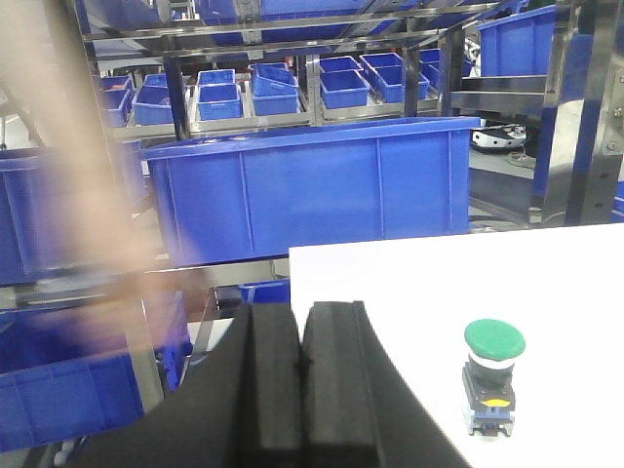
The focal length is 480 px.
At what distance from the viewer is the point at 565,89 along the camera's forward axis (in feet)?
2.132

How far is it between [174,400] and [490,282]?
1.538ft

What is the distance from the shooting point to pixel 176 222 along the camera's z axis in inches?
25.94

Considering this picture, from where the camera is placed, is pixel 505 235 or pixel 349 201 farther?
pixel 349 201

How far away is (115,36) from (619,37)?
2.512 feet

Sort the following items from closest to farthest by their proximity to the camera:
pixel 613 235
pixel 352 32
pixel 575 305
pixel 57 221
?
1. pixel 575 305
2. pixel 613 235
3. pixel 57 221
4. pixel 352 32

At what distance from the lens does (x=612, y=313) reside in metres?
0.428

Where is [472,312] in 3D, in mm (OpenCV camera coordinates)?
(160, 93, 449)

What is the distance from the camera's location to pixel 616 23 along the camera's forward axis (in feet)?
2.083

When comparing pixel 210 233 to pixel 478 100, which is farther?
pixel 478 100

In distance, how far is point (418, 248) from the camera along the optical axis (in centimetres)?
57.1

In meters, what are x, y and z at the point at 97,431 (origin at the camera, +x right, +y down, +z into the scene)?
(-0.389, 0.421, 0.927)

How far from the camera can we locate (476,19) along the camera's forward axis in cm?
98.1

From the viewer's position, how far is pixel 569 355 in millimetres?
382

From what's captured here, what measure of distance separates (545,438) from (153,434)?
1.052 ft

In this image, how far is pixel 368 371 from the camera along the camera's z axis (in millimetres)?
87

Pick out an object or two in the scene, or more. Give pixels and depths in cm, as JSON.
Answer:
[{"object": "white bench", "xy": [546, 283], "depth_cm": 48.6}]

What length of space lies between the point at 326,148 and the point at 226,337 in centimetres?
56.4
